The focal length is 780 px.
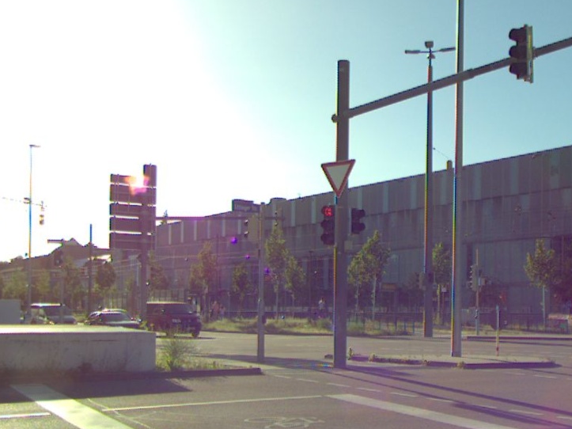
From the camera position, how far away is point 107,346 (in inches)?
520

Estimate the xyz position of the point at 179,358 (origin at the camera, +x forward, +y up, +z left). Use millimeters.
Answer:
(14781, -2660, 2037)

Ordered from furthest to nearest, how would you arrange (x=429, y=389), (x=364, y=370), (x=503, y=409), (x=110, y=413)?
(x=364, y=370)
(x=429, y=389)
(x=503, y=409)
(x=110, y=413)

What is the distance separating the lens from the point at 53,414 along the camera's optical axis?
28.9 ft

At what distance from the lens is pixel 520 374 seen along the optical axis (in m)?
14.3

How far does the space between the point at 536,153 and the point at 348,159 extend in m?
67.7

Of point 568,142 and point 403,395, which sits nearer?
point 403,395

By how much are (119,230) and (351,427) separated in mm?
25821

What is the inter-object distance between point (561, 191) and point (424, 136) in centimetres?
4088

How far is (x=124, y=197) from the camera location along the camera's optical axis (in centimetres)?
3320

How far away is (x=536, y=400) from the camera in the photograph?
10.6 meters

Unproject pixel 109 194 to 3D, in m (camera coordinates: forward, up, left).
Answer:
(32.97, 0.77, 7.39)

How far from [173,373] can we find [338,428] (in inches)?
199

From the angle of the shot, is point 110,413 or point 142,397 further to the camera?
point 142,397

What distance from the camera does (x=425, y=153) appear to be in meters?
41.1

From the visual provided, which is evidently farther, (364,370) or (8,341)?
(364,370)

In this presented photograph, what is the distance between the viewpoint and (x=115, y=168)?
33.3m

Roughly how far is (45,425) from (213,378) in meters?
4.33

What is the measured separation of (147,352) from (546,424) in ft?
24.0

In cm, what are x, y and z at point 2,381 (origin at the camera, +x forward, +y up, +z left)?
(1161, -240, 426)

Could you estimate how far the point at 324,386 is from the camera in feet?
38.2

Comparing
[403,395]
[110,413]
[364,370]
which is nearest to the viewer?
[110,413]

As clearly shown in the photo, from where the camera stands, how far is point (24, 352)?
41.0 feet
